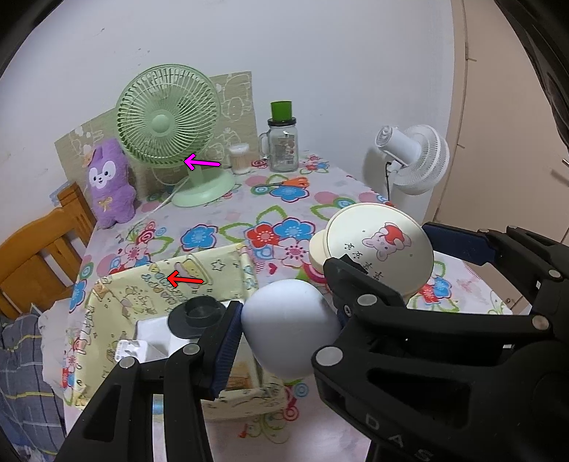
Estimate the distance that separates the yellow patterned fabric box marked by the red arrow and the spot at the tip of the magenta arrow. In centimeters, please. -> 29.0 centimeters.
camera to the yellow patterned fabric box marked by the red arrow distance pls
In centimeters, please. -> 22.4 centimeters.
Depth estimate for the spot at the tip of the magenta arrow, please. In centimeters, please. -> 42.2 centimeters.
